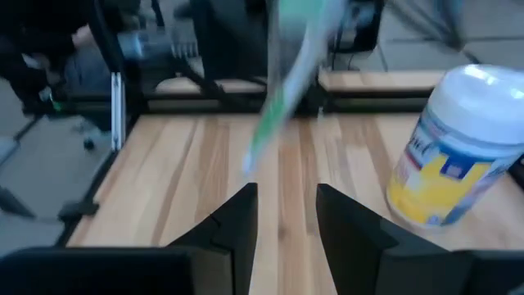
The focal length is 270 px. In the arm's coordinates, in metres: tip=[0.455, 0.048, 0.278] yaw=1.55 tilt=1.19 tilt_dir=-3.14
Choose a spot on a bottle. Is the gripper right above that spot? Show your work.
Bottle: at (464, 147)
Spot straight below the gripper: below the image
Error right in the image ≈ 0.201 m
Error up in the image ≈ 0.143 m
Image right, in the arm's axes = (cos(yaw), sin(yaw)) = (cos(1.55), sin(1.55)) = (0.021, 1.000)
Image up, in the arm's axes = (-sin(yaw), cos(yaw)) = (-1.000, 0.021)
Move = error right × image right + error up × image up = 0.201 × (0.021, 1.000) + 0.143 × (-1.000, 0.021) = (-0.139, 0.204) m
Target = tip + move = (0.455, 0.048) + (-0.139, 0.204) = (0.316, 0.252) m
Distance to move = √((-0.139)² + 0.204²) = 0.247 m
Lined up (within 0.02 m)? 0.247 ≥ 0.02, so no
